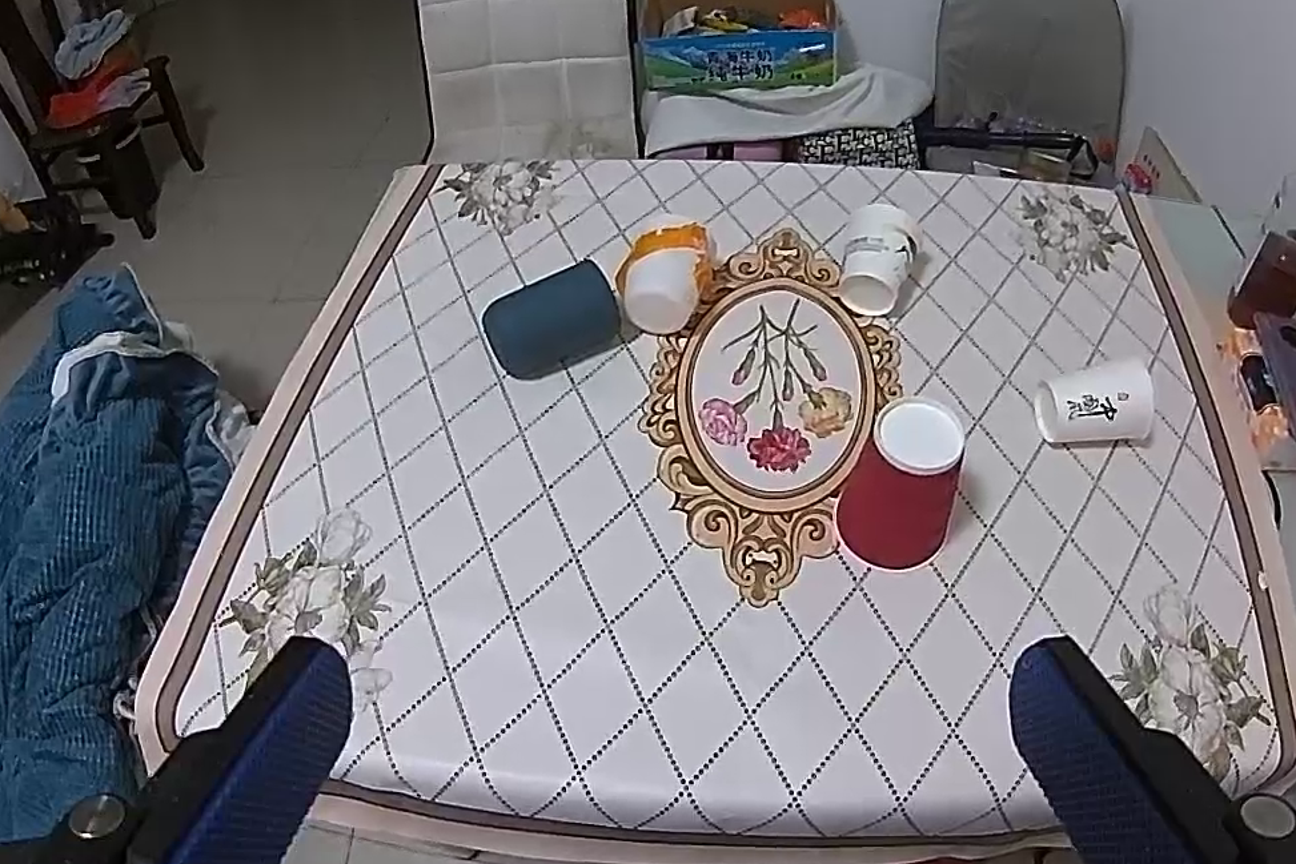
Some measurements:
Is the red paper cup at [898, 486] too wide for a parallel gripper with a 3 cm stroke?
yes

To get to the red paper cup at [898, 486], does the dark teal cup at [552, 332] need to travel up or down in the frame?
down

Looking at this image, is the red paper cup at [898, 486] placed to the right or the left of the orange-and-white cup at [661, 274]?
right

